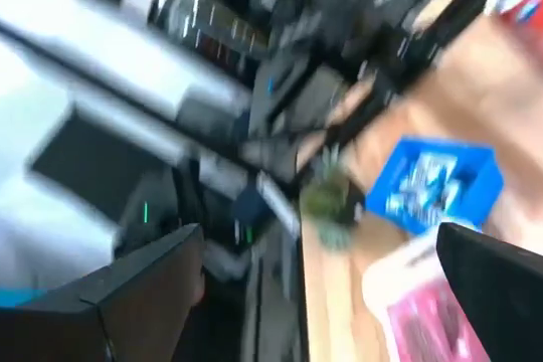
Question: The blue tray near x=434, y=188 left of the gripper? Answer in JSON.
Answer: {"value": false}

Question: What's the along-axis gap between the gripper tips and the blue tray near x=434, y=188 (cm)? Answer in JSON.
Answer: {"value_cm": 27.3}

